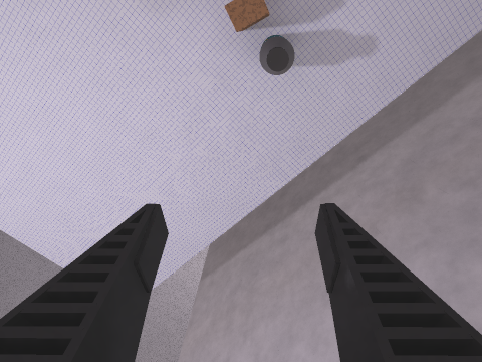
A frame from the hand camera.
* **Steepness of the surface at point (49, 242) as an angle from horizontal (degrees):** 0
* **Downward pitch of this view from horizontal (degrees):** 61
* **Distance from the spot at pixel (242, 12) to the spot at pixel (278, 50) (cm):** 7.0
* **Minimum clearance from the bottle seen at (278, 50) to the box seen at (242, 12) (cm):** 2.9
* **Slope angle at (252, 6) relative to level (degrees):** 0
